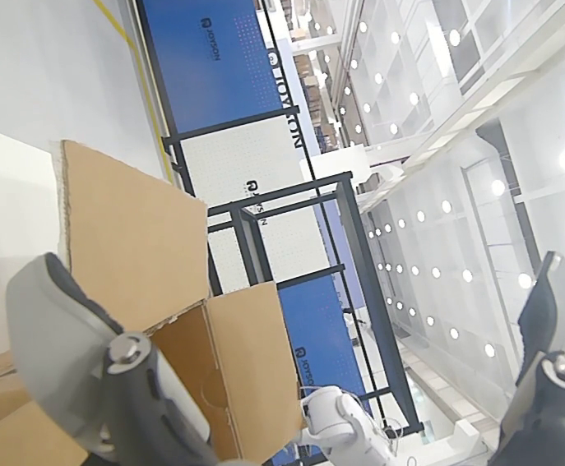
The spot at [69, 164] lies at roughly 0.22m from the camera.
The estimated depth of the spot at [247, 181] from the camera is 3.22m.
Comparing the spot at [354, 102] and the spot at [312, 278], the smaller distance from the camera belongs to the spot at [312, 278].
Between the spot at [128, 216] and the spot at [362, 116], the one more in the foreground is the spot at [128, 216].
The camera sees the spot at [502, 185] at a depth of 5.33m.
